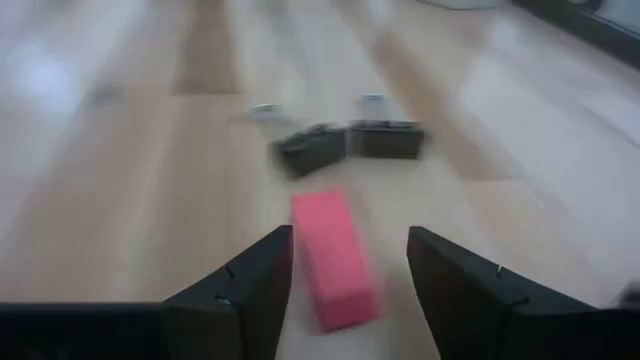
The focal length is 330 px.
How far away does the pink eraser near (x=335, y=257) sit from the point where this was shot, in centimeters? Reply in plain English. Estimated at 10.9 cm.
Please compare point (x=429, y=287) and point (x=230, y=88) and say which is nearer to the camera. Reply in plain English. Point (x=429, y=287) is closer.
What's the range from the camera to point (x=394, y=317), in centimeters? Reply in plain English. That's 10.3 cm.
